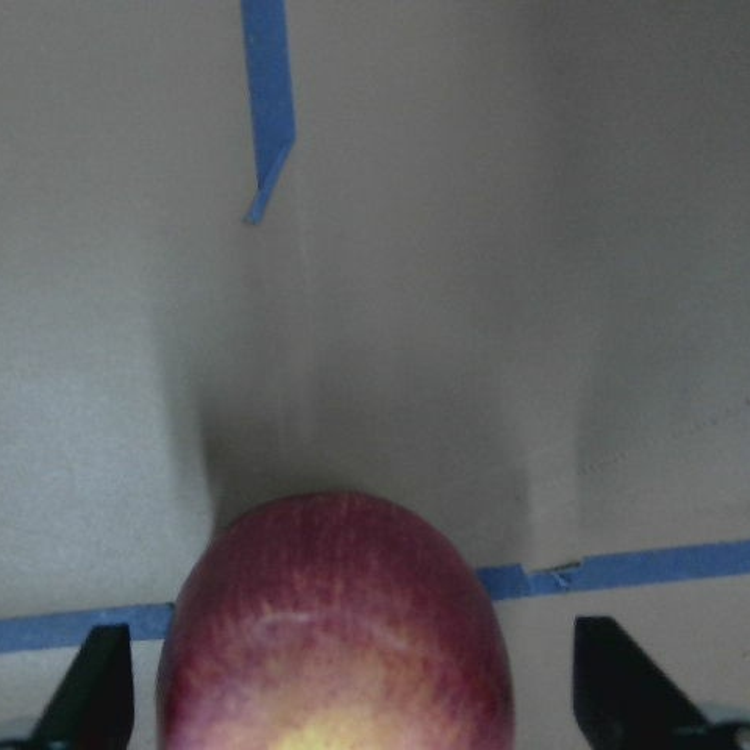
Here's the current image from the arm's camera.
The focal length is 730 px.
The maroon apple — how much sideways and how much up or down to line up? Report lengths in inches. Answer in JSON. Use signs: + is left and up. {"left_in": 0.2, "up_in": 0.6}
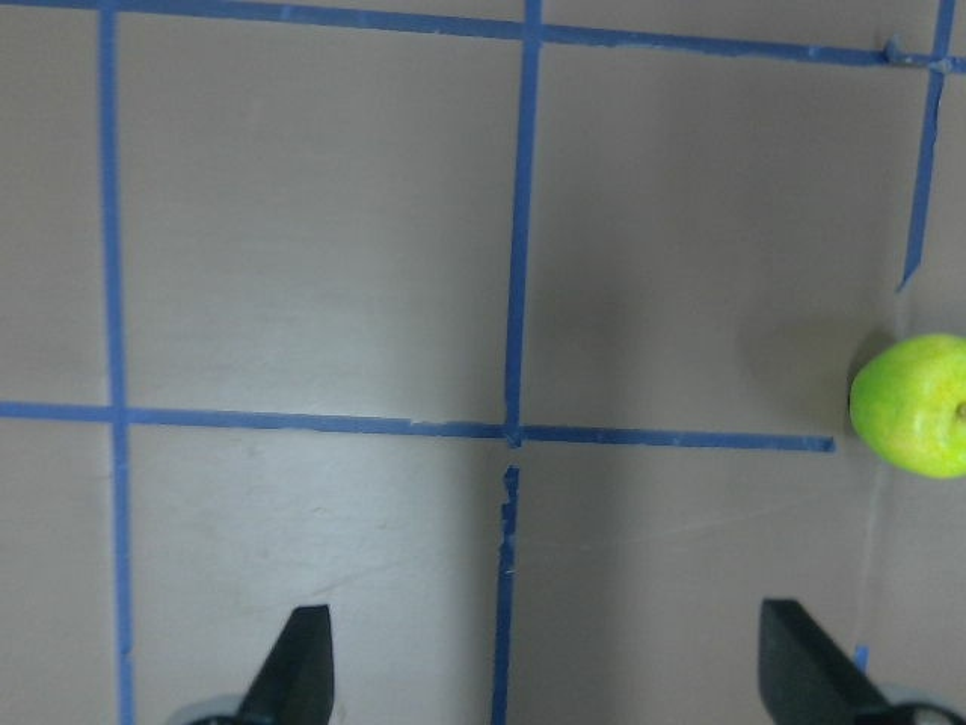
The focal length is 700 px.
The green apple — how much sideways and how much up or down to line up? Report lengths in inches. Answer in JSON. Positive means left and up. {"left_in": -8.6, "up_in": 0.5}
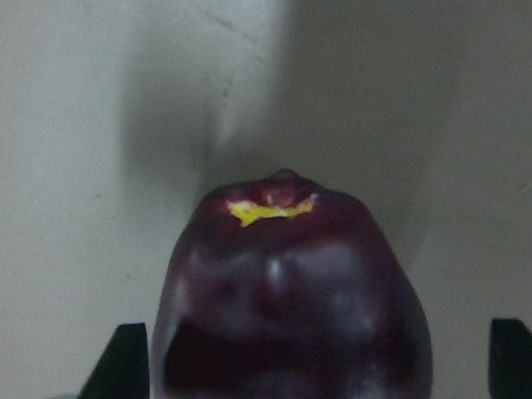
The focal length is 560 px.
The maroon apple — how much sideways and how much up or down to line up? Report lengths in inches. Answer in JSON. Use signs: + is left and up. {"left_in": 0.3, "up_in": 0.4}
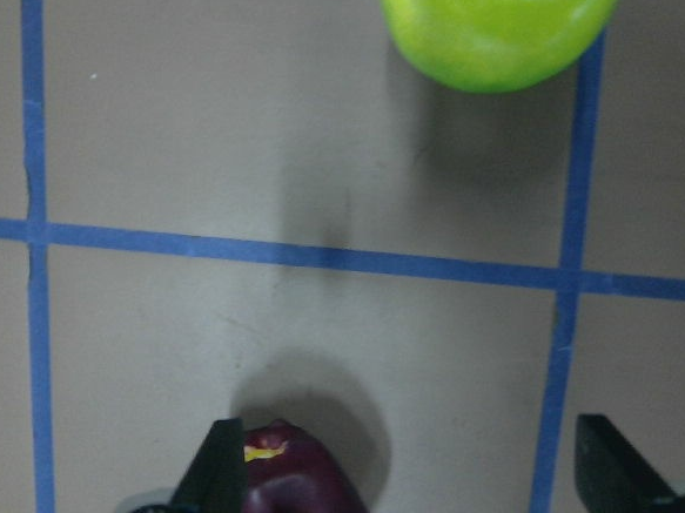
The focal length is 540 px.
The green apple — how much sideways and how much up or down to line up? Report lengths in inches. Answer in JSON. Use signs: + is left and up. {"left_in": -1.0, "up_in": 4.8}
